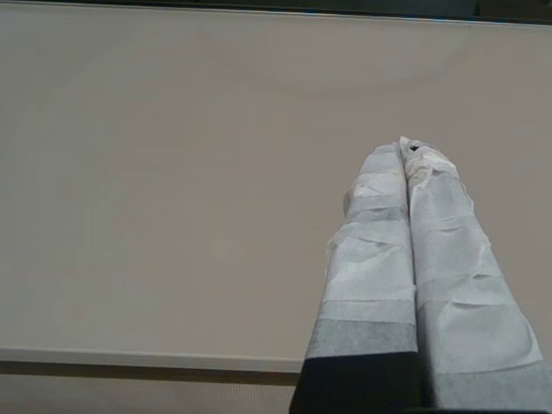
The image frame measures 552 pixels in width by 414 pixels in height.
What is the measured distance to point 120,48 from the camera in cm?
33.2

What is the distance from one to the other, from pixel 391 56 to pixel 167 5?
165mm

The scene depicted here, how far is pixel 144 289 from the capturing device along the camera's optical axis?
230mm

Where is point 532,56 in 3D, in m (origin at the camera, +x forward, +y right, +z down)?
(0.296, 0.165, -0.097)

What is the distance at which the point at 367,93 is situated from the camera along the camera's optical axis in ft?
0.942

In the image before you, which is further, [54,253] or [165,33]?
[165,33]

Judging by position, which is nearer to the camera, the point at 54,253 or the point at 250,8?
the point at 54,253

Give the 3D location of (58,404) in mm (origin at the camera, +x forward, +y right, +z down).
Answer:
(216, -83, 77)

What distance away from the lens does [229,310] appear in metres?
0.219

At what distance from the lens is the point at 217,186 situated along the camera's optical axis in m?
0.257

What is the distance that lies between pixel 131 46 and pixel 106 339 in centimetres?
19.4

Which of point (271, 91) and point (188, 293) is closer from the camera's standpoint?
point (188, 293)

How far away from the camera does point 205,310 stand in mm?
221

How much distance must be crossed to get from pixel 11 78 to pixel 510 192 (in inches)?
11.61

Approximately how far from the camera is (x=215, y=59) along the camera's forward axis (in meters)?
0.317

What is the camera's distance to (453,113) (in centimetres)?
27.3

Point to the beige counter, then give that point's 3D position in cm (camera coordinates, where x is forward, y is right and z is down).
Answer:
(95,197), at (26.3, -8.6, -0.5)
